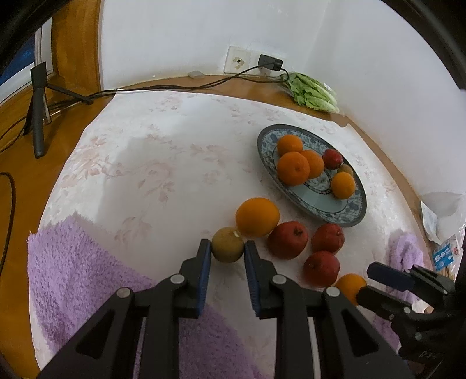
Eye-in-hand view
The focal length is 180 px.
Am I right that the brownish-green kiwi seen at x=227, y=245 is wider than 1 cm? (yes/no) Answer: Yes
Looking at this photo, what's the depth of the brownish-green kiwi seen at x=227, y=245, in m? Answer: Roughly 0.112 m from the viewpoint.
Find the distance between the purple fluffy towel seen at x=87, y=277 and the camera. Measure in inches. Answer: Estimated at 3.2 in.
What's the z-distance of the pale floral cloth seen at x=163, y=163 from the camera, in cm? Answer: 17.4 cm, roughly.
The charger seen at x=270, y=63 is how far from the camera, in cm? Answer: About 39.1 cm.
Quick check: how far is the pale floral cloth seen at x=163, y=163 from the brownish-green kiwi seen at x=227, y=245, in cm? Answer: Estimated: 11.2 cm.
